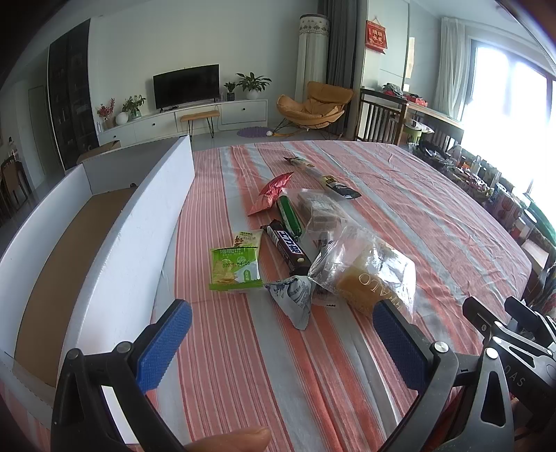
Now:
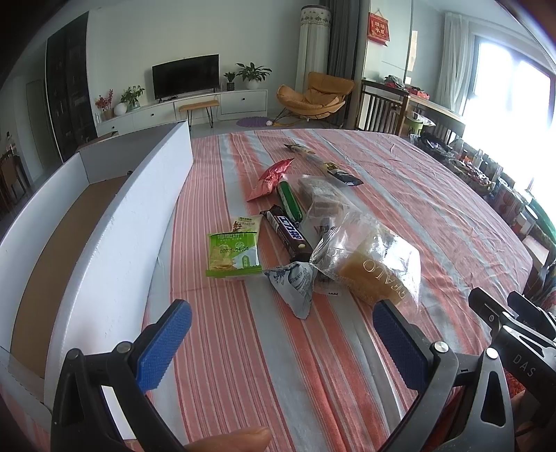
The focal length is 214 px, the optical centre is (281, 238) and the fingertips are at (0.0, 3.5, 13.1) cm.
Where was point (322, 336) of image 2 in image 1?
[320, 346]
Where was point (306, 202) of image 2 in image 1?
[305, 216]
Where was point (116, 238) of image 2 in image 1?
[123, 252]
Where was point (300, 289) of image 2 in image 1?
[298, 302]
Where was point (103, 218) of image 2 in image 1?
[110, 233]
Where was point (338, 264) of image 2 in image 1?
[336, 277]
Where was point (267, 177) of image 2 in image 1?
[267, 192]
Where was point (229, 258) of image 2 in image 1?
[231, 272]
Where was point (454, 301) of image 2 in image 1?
[450, 310]
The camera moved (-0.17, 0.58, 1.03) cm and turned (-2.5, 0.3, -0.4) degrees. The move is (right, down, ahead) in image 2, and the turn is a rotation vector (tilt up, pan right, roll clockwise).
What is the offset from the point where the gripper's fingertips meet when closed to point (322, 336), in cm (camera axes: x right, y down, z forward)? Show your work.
Match in image 1: (320, 346)
Lens distortion: too large to triangulate
Depth ≈ 18.4 cm
Right of the camera ≈ 3.8 cm
Down from the camera ≈ 9.1 cm
From the fingertips = (right, down, depth) - fingertips = (3.8, 9.1, 18.4) - (0.0, 3.5, 13.1) = (3.8, 5.6, 5.3) cm
Is that point where the fingertips would close? no
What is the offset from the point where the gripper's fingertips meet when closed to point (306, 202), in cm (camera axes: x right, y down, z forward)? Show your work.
Match in image 1: (305, 216)
Lens distortion: small
With the camera's turn undone = (305, 216) rotated by (2.5, -0.3, 0.4) degrees = (304, 207)
Disparity in y = 207 - 202 = 5 px, too small to triangulate
Depth ≈ 31.1 cm
Right of the camera ≈ 3.7 cm
Down from the camera ≈ -5.4 cm
From the fingertips = (right, down, depth) - fingertips = (3.7, -5.4, 31.1) - (0.0, 3.5, 13.1) = (3.7, -8.9, 18.0) cm
Is that point where the fingertips would close? no
